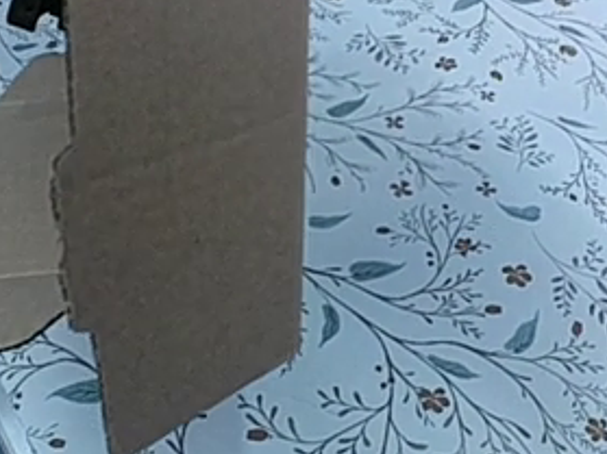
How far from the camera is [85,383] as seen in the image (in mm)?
383

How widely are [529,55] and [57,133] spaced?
388mm

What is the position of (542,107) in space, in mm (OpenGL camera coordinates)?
(173, 86, -514)

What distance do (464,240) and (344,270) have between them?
0.076 meters

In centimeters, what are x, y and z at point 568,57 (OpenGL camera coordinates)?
(21.0, 13.3, -55.1)

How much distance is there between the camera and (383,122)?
0.505 metres

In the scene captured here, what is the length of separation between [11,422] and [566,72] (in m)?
0.456

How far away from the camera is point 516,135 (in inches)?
19.48

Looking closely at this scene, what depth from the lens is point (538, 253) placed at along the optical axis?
1.408ft

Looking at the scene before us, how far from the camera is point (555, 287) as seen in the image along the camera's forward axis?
413 mm

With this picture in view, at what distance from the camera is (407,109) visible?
514 millimetres

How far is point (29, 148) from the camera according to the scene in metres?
0.290

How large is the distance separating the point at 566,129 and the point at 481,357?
19.8 cm

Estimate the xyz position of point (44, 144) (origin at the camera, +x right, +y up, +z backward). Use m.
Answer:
(-0.107, 0.034, -0.293)

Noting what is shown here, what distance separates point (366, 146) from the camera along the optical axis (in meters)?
0.492

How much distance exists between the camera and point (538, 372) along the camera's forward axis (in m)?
0.378

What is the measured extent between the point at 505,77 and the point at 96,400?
367mm

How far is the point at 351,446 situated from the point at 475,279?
0.125 metres
